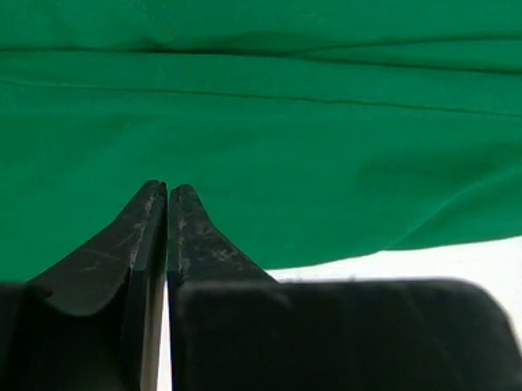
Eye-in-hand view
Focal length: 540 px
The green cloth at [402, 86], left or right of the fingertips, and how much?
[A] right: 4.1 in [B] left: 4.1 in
A
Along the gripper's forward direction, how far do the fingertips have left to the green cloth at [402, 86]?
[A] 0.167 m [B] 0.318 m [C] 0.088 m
C
